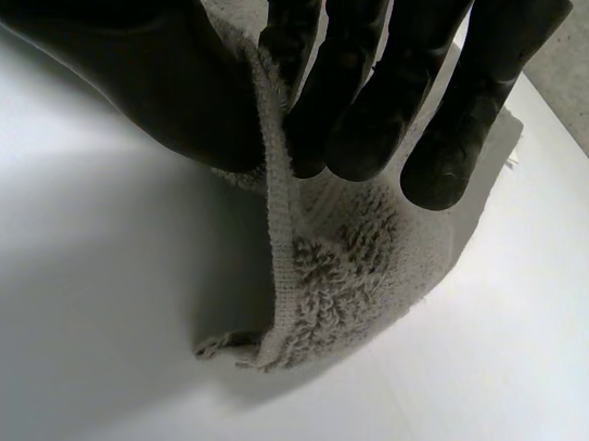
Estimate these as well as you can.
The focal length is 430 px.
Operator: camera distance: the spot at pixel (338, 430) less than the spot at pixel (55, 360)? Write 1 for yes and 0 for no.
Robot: 0
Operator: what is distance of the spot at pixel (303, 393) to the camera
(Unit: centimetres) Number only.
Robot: 14
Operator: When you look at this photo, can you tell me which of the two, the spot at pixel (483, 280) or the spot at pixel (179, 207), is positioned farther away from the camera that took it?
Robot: spot at pixel (483, 280)
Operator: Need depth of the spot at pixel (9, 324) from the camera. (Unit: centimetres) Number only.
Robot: 11
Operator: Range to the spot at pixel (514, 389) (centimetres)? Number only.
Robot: 21
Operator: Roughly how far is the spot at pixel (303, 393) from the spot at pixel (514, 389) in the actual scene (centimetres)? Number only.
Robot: 13
